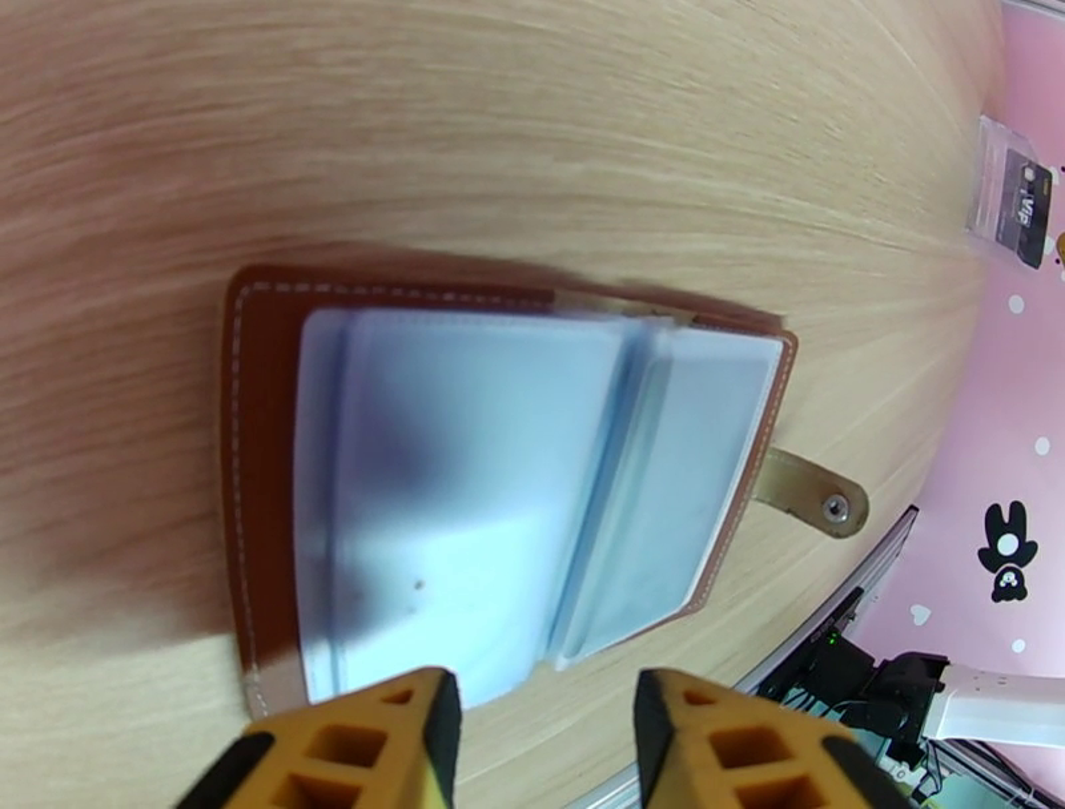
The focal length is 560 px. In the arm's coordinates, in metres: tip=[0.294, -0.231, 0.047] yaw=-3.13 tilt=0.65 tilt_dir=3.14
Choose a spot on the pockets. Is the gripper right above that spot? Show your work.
Pockets: pixel (486, 532)
Spot straight below the gripper: (468, 603)
Error right in the picture ≈ 0.005 m
Error up in the picture ≈ 0.017 m
Picture right, in the arm's axes = (cos(yaw), sin(yaw)) = (cos(-3.13), sin(-3.13)) = (-1.000, -0.012)
Picture up, in the arm's axes = (-sin(yaw), cos(yaw)) = (0.012, -1.000)
Move = error right × picture right + error up × picture up = 0.005 × (-1.000, -0.012) + 0.017 × (0.012, -1.000) = (-0.005, -0.017) m
Target = tip + move = (0.294, -0.231) + (-0.005, -0.017) = (0.289, -0.248) m
Distance to move = √((-0.005)² + (-0.017)²) = 0.018 m
Lined up (within 0.02 m)? 0.018 < 0.02, so yes
